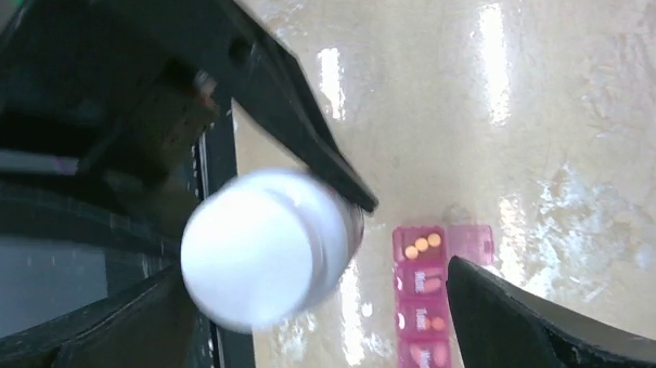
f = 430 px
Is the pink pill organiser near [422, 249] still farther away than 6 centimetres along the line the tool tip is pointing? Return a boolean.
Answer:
true
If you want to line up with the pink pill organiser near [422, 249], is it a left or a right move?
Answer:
right
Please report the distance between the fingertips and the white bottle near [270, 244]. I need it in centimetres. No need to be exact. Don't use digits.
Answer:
four centimetres
